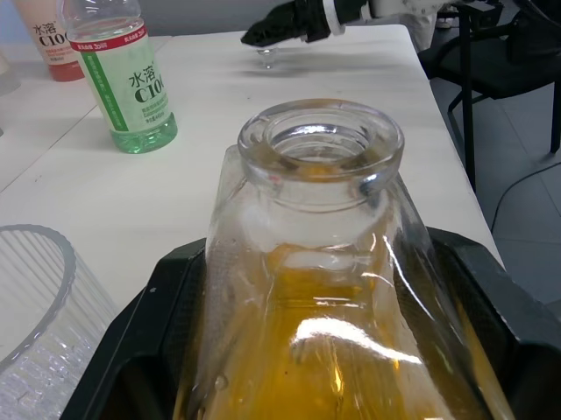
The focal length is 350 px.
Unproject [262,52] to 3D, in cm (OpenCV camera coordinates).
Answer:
(-2.3, -21.3, 46.5)

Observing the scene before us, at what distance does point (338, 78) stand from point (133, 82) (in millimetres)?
243

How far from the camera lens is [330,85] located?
0.408 m

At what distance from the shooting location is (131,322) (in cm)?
6.1

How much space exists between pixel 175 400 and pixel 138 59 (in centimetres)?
28.3

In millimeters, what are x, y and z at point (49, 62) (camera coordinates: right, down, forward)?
(-315, -201, 466)

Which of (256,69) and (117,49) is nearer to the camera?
(117,49)

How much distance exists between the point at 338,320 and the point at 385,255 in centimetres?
1.8

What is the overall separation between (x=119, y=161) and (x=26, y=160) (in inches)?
3.97

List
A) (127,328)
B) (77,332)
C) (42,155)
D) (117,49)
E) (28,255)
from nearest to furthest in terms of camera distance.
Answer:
(127,328) → (77,332) → (28,255) → (117,49) → (42,155)

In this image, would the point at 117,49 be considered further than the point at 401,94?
No

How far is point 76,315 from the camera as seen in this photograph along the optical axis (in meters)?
0.100

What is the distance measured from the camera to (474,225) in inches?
9.07

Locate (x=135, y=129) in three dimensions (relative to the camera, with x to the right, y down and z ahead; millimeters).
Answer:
(-129, -72, 307)

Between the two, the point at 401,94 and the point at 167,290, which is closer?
the point at 167,290

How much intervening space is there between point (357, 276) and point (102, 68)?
0.943ft

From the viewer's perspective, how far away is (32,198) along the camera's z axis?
0.968 feet

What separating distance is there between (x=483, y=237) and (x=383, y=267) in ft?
0.611

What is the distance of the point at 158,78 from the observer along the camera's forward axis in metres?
0.302

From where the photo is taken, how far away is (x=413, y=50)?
46.7 centimetres

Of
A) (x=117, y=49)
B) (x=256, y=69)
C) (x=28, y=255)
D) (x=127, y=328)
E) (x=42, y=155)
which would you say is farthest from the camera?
(x=256, y=69)

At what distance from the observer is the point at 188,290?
0.224 ft

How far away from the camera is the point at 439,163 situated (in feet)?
0.920
